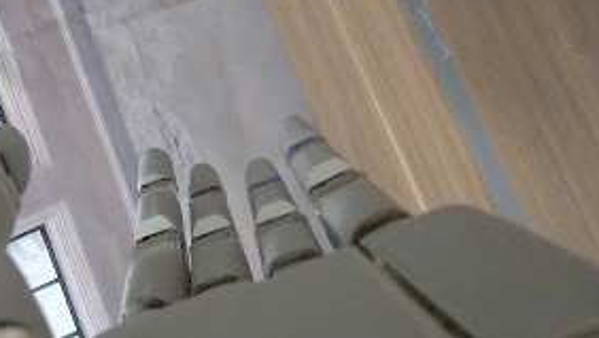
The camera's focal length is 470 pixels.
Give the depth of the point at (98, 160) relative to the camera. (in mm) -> roughly 456 mm
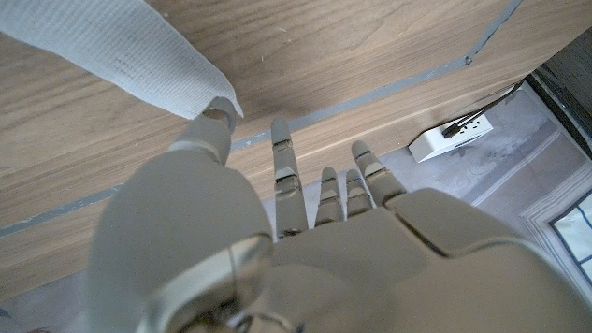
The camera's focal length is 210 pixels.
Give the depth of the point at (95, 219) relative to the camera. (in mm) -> roughly 268 mm
